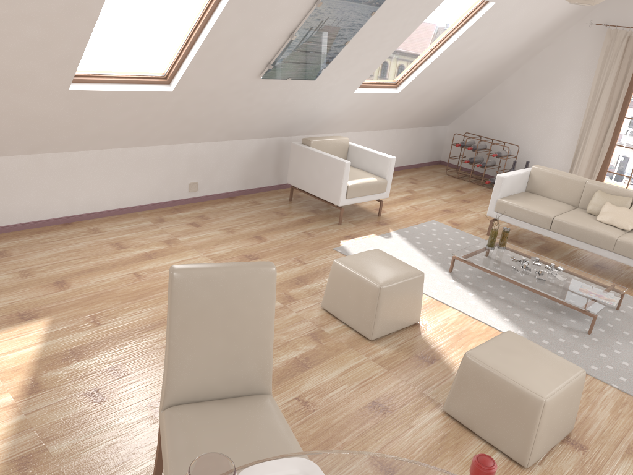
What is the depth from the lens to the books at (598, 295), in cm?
409.3
